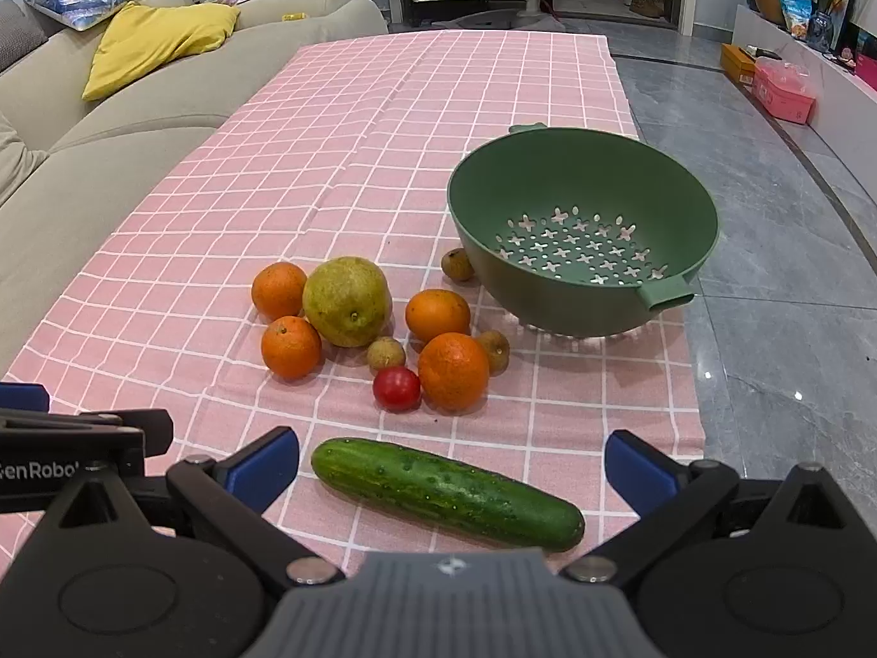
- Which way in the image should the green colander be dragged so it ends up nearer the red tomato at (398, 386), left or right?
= left
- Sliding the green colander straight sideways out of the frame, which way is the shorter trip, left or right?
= right
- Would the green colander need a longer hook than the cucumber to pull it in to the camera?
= yes
